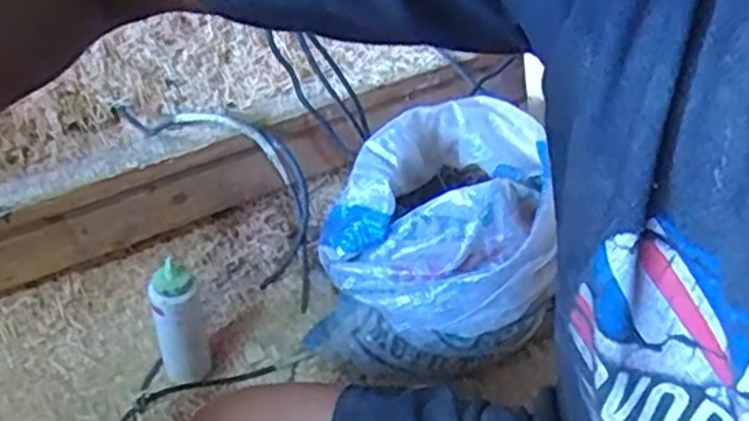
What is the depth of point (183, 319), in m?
0.85
